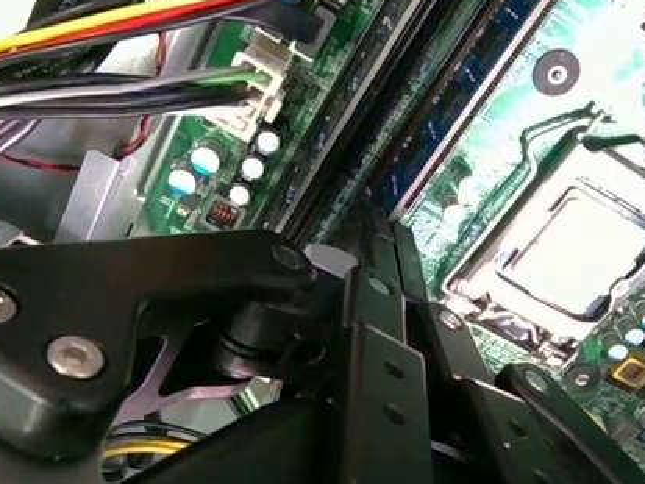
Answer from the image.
**If you measured from the camera, would the point at (x=289, y=286) or the point at (x=102, y=384) be closer?**
point at (x=102, y=384)

**the depth at the point at (x=200, y=387) in inches? Just the number.**
4.1

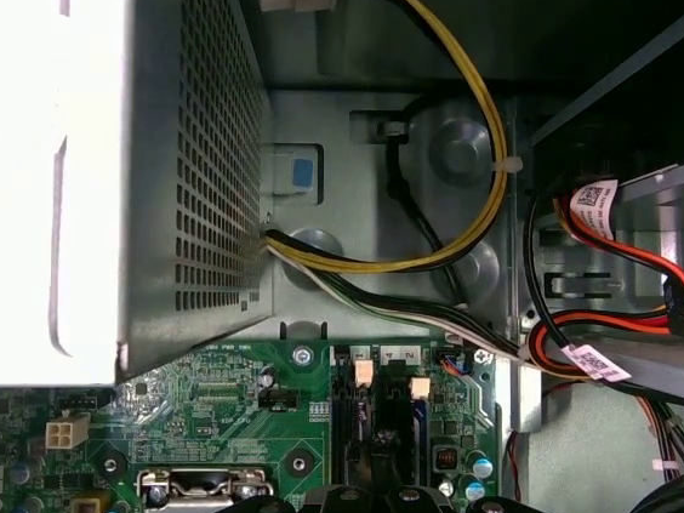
**If you measured from the camera, would the point at (x=256, y=112) or the point at (x=275, y=289) be closer?**
point at (x=256, y=112)

**the depth at the point at (x=529, y=234) in inches? Just the number.**
5.7

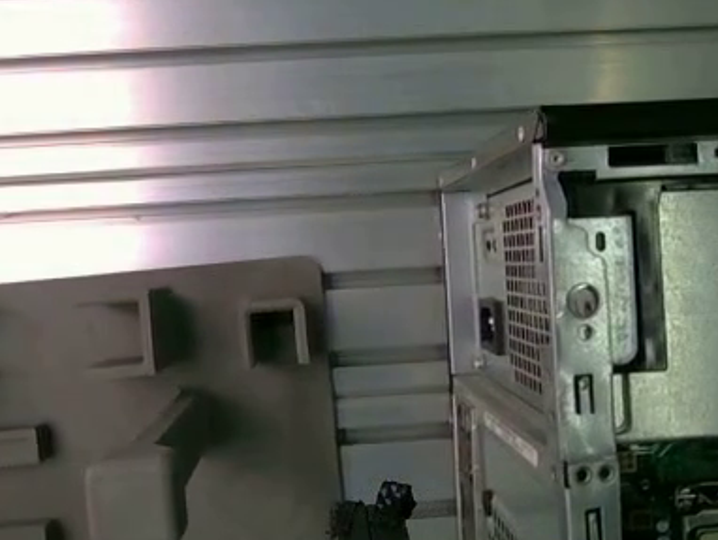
**If you measured from the camera, would the point at (x=453, y=72) or the point at (x=536, y=170) be closer?**
point at (x=536, y=170)

**the depth at the point at (x=561, y=505) in inches? Just the number.**
8.7

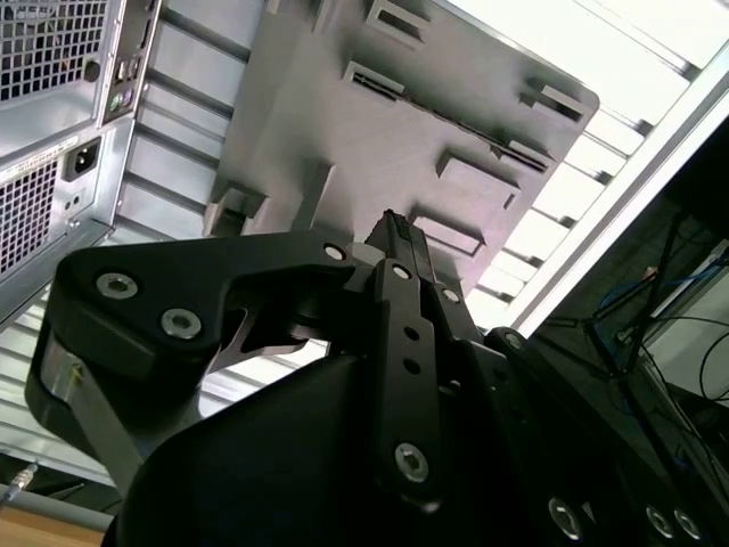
**If you measured from the camera, would the point at (x=633, y=152) or the point at (x=293, y=410) be closer?**
point at (x=293, y=410)

**the depth at the point at (x=650, y=107) in inches? Just the number.**
11.7

